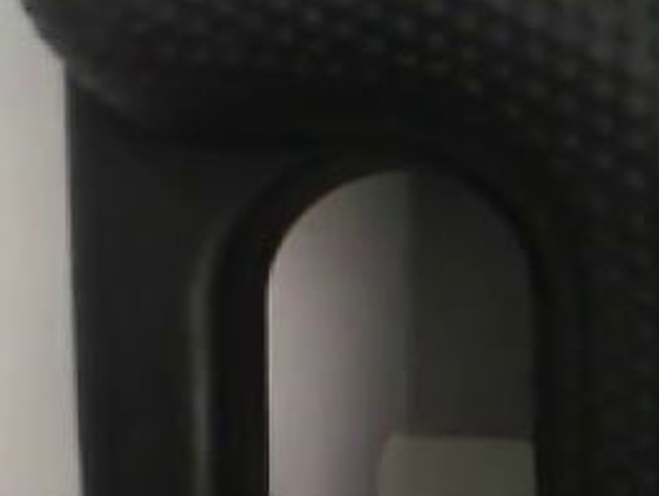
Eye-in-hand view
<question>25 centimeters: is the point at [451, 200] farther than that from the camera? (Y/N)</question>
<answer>N.</answer>
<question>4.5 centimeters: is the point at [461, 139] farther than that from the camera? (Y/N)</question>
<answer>Y.</answer>
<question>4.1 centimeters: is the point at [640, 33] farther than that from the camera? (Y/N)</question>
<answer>Y.</answer>
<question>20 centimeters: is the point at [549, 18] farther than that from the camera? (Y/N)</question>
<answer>N.</answer>
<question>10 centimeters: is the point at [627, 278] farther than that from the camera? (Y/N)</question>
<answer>N.</answer>
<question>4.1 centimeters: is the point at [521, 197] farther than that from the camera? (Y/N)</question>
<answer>Y.</answer>
